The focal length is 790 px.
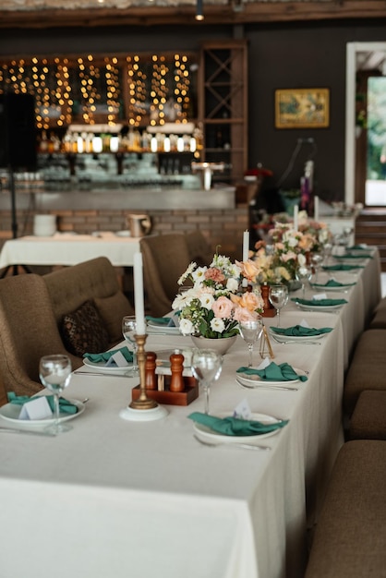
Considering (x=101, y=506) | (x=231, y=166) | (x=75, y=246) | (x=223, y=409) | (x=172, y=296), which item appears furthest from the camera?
(x=231, y=166)

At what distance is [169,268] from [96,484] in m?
3.56

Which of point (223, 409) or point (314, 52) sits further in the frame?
point (314, 52)

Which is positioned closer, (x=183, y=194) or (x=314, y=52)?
(x=183, y=194)

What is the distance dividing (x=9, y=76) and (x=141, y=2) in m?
2.25

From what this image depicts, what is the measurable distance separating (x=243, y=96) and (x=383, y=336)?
627 centimetres

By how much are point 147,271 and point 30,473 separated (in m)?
3.23

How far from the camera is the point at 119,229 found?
24.9 feet

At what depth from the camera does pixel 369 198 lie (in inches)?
592

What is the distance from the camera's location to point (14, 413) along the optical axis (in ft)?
6.77

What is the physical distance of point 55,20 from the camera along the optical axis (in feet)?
33.4

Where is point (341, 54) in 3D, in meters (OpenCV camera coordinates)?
(1.91, -3.01, 10.18)

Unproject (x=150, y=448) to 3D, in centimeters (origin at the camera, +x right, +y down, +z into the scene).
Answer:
(-10, 37, 183)

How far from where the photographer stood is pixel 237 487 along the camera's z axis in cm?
161

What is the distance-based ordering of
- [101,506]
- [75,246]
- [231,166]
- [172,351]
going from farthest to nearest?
[231,166]
[75,246]
[172,351]
[101,506]

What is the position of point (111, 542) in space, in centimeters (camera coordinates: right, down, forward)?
(-17, 53, 165)

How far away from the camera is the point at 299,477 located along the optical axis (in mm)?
2066

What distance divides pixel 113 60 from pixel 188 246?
5.46 meters

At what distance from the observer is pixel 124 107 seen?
34.3ft

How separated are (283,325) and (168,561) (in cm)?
183

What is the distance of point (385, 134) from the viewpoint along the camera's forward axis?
1507 centimetres

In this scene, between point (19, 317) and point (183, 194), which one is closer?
point (19, 317)

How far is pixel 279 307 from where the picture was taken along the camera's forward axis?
3215 mm
